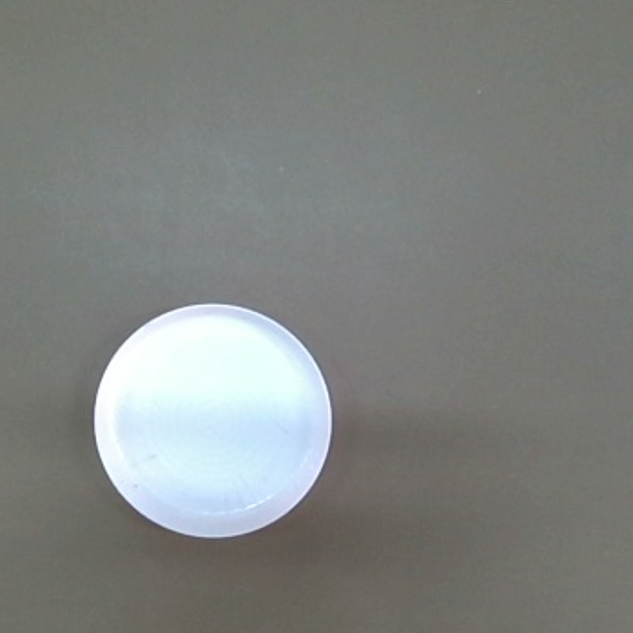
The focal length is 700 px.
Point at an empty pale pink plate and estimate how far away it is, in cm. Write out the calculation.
Location: (214, 421)
Opposite edges: (95, 421), (331, 421)
Span in the image = 331 - 95 = 236 px
Physical span ≈ 18.3 cm
Distance from the camera = focal length × physical span / span in the image = 700 × 18.3 / 236 = 54.3 cm
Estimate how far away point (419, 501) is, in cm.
56.9
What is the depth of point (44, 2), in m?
0.518
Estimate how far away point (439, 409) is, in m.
0.558
